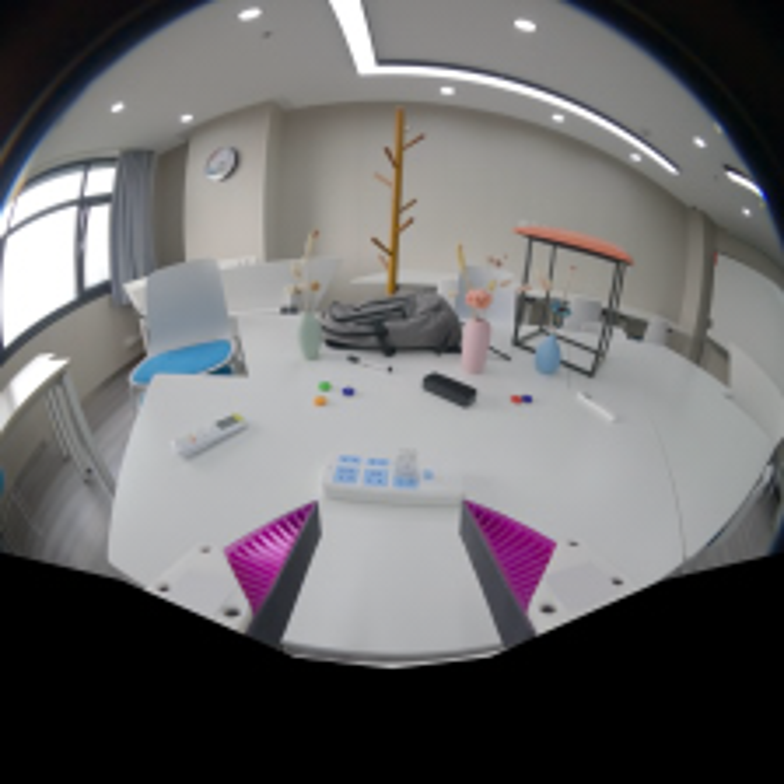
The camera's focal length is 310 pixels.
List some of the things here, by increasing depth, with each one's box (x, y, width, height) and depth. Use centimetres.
1. white power strip: [322, 448, 140, 56]; 45.1 cm
2. white remote control: [172, 413, 76, 45]; 48.6 cm
3. pink vase: [462, 318, 28, 56]; 82.2 cm
4. green vase: [298, 312, 24, 48]; 86.3 cm
5. blue vase: [536, 336, 24, 38]; 87.2 cm
6. gray backpack: [322, 294, 140, 63]; 95.4 cm
7. blue white chair: [130, 259, 104, 133]; 113.6 cm
8. wooden coat rack: [371, 108, 53, 186]; 140.2 cm
9. blue white chair: [455, 266, 59, 63]; 184.4 cm
10. round wall clock: [203, 147, 35, 35]; 185.0 cm
11. blue white chair: [564, 294, 38, 38]; 229.3 cm

